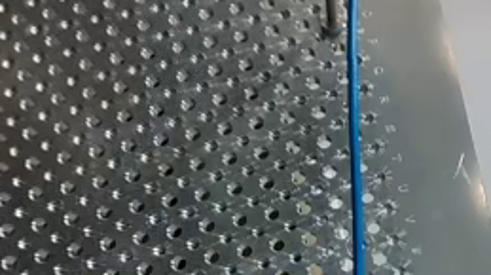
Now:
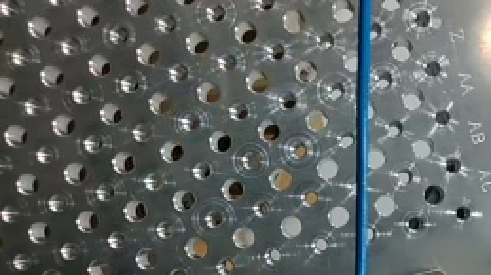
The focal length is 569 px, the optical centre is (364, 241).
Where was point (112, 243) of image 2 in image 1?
out of view
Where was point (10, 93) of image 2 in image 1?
out of view
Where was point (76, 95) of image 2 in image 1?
out of view
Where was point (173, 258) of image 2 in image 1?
out of view
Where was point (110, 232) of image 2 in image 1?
out of view
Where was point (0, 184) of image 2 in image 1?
out of view
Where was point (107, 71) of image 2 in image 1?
out of view
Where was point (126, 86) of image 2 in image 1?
out of view
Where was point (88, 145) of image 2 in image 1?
out of view
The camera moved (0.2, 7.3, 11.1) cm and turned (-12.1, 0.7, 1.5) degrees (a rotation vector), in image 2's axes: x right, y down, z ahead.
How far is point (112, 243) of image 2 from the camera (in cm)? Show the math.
In image 1: out of view, so can't triangulate
Estimated depth ≈ 23.4 cm
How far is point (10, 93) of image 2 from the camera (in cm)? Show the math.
In image 1: out of view, so can't triangulate
Estimated depth ≈ 23.2 cm
